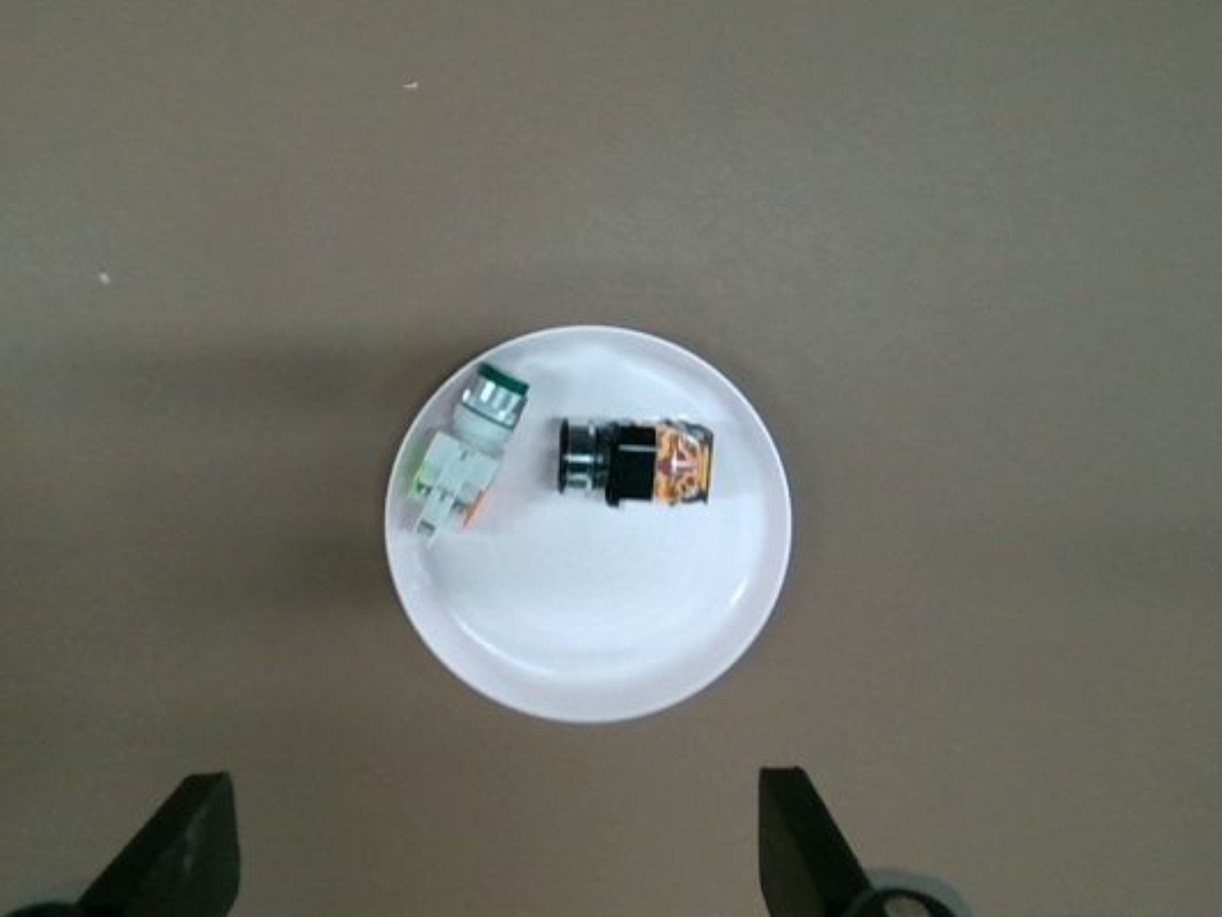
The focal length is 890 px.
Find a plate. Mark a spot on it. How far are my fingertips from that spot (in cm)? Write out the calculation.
Where the fingertips would meet: at (497, 787), depth ≈ 16.4 cm
Plate: at (574, 608), depth ≈ 42.7 cm
Forward = object depth - fingertip depth = 42.7 - 16.4 = 26.3 cm
Right of the fingertips ≈ 2.0 cm
Down from the fingertips ≈ 0.9 cm
Straight-line distance = √(forward² + right² + down²) = √(26.3² + 2.0² + 0.9²) = 26.4 cm
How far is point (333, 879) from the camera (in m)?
0.456
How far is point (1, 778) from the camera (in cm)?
45.2
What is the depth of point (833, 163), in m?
0.388
